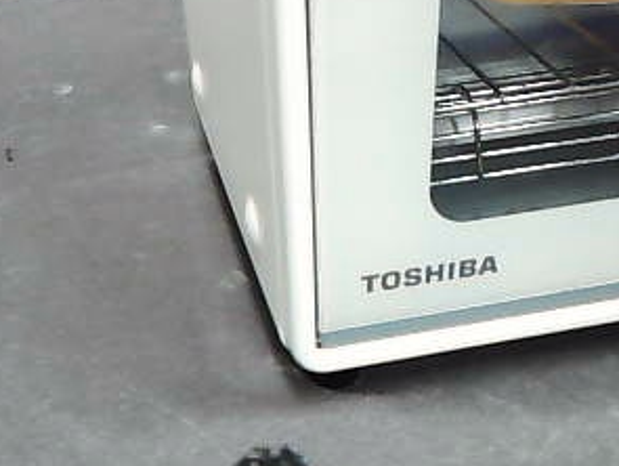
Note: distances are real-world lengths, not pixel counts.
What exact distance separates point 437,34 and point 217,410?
5.46 inches

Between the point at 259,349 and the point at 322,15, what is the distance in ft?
0.451

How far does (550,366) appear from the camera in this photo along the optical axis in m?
0.319

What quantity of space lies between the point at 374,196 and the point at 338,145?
0.74 inches

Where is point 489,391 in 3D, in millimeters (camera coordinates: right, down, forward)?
(58, 51, 309)

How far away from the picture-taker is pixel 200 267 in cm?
37.7

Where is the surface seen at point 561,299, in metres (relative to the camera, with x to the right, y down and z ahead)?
(0.077, 0.020, 0.294)

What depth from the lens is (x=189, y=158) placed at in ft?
1.507

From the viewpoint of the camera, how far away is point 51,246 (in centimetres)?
39.5

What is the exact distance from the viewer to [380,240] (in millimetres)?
268

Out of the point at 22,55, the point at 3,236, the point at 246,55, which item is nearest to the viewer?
the point at 246,55

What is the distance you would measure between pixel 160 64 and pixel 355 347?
0.332 m

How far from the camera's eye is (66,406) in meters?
0.308

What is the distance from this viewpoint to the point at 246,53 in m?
0.279

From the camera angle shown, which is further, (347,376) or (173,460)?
(347,376)

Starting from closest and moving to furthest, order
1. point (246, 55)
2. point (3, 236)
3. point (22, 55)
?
point (246, 55) → point (3, 236) → point (22, 55)

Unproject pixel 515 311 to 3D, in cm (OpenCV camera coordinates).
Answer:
(6.2, 2.4, 29.1)

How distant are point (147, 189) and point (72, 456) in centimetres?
17.0

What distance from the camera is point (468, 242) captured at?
27.5cm

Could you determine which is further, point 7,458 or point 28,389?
point 28,389

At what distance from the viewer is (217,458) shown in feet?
0.939

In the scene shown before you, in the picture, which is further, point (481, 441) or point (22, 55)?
point (22, 55)

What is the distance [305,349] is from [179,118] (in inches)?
9.74
